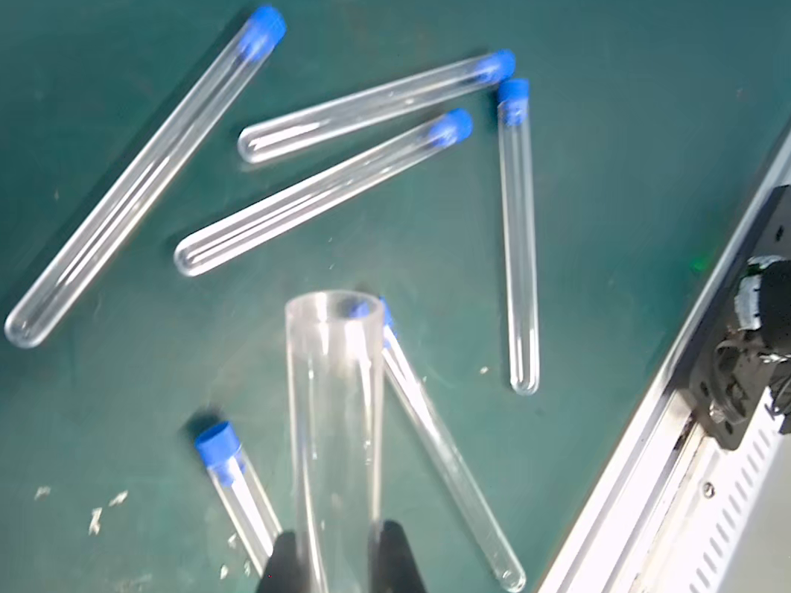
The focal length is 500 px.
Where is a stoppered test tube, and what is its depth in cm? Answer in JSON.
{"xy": [221, 241], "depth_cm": 20.9}
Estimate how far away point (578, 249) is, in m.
0.30
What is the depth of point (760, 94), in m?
0.39
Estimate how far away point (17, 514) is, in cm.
17.4
